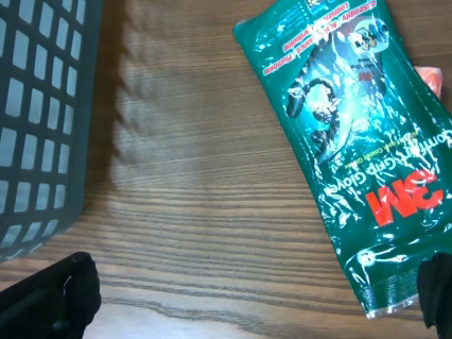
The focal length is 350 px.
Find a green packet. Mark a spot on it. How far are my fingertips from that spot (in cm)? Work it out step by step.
Where the fingertips would meet: pixel (260, 270), depth ≈ 9.5 cm
Green packet: pixel (413, 200), depth ≈ 27.2 cm
Ahead = object depth − fingertip depth = 27.2 − 9.5 = 17.7 cm
Right of the fingertips ≈ 11.9 cm
Down from the fingertips ≈ 0.7 cm
Straight-line distance = √(ahead² + right² + down²) = √(17.7² + 11.9² + 0.7²) = 21.3 cm
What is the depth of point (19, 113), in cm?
25.2
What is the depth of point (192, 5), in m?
0.373
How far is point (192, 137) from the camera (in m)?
0.350
